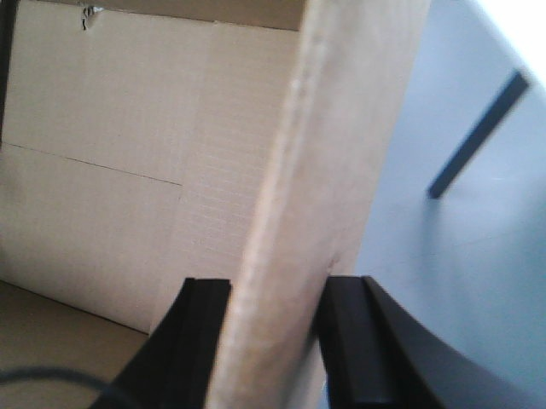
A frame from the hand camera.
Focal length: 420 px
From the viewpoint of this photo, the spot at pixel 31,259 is 38 cm away.
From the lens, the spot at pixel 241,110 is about 32 cm away.
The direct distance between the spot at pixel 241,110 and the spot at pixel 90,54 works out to 15 cm.
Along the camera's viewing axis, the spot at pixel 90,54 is 36 cm out.
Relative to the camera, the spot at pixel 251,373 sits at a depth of 8 cm.
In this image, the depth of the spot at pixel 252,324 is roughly 8 cm.
